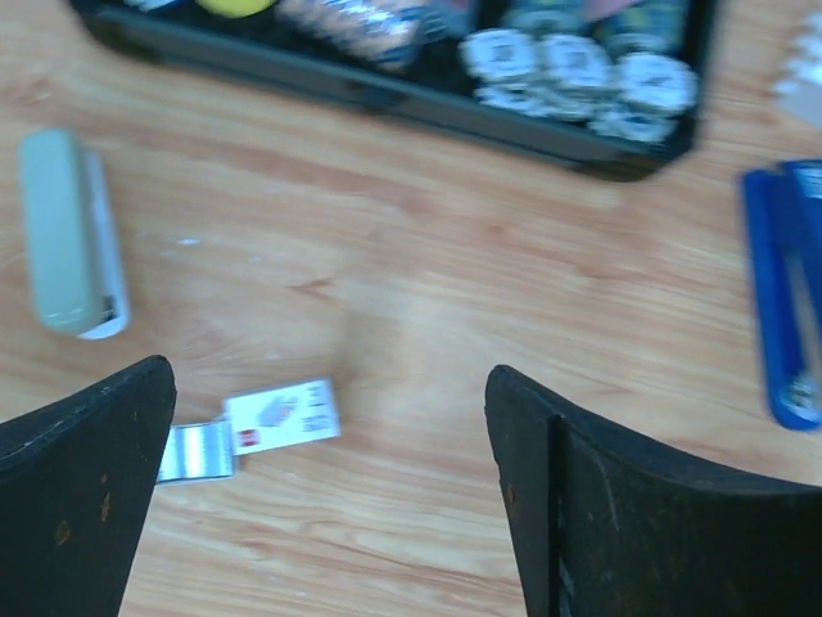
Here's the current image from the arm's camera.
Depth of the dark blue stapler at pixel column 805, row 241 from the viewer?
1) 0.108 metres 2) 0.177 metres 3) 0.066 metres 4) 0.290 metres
4

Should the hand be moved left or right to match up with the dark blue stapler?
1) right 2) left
1

